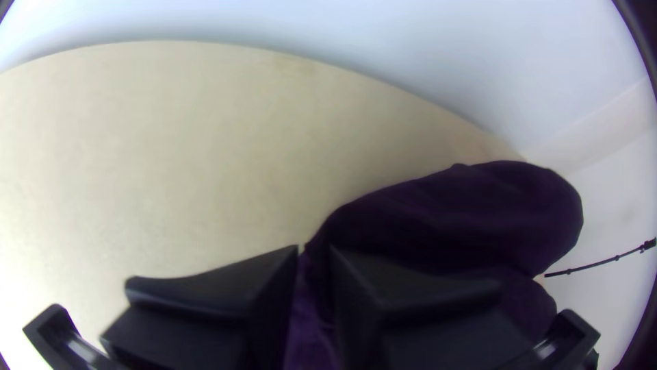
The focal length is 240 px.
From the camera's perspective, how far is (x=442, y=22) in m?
0.240

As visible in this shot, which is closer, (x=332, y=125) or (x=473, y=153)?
(x=332, y=125)

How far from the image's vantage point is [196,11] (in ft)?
0.709

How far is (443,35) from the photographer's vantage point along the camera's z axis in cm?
26.2

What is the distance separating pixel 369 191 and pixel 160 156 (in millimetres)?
157

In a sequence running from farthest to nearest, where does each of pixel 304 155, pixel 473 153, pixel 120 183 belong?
pixel 473 153 > pixel 304 155 > pixel 120 183

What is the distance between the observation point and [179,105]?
14.6cm

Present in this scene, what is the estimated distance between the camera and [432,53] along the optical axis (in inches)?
11.91

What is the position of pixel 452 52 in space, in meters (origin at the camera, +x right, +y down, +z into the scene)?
(0.234, -0.227, 0.291)

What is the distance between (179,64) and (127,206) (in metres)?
0.122

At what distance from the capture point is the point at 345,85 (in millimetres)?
212

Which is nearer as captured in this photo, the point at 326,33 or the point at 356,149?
the point at 356,149

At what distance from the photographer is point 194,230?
12.9 cm

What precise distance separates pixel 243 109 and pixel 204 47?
82 millimetres

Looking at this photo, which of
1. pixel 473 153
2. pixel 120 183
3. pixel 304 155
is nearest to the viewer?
pixel 120 183

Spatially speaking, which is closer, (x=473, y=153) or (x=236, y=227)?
(x=236, y=227)

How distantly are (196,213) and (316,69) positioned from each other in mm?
167

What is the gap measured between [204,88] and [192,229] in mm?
107

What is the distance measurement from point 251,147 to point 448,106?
1.540 feet

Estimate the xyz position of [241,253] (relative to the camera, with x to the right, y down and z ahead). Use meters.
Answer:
(-0.043, 0.039, 0.136)

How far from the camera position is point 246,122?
162mm

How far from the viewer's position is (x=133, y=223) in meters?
0.114

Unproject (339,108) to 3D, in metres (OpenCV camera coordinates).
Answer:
(0.025, -0.071, 0.200)
